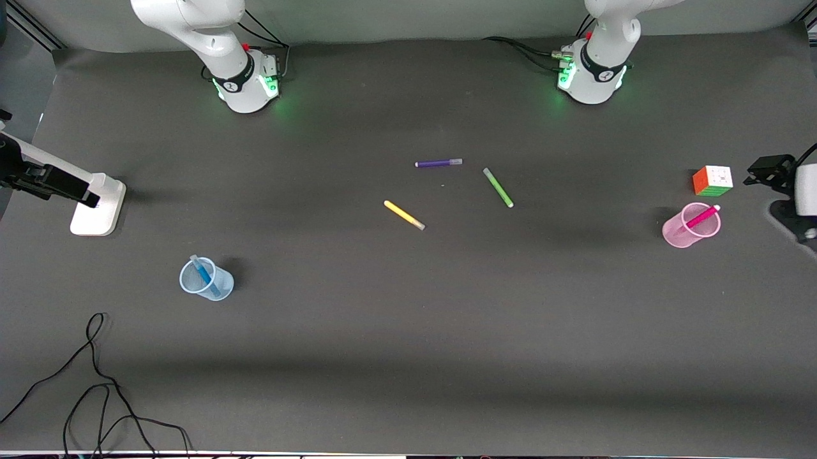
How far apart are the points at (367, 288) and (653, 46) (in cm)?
114.7
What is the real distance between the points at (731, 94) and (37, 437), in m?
2.036
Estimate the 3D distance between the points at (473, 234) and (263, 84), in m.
0.754
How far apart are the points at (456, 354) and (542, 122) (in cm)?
70.3
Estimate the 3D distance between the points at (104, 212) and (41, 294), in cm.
25.9
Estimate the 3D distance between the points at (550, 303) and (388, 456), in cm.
52.2
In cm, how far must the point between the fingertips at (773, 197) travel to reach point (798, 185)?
20.8
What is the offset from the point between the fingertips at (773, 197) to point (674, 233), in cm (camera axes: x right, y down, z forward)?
7.3, 6.2, 36.8
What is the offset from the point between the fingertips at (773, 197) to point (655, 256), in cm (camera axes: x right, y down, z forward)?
2.5, 12.2, 37.1
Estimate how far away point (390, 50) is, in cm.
131.6
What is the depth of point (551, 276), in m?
1.052
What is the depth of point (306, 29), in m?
1.323
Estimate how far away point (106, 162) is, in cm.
123.3
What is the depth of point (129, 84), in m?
1.330
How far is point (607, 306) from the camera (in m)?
1.018
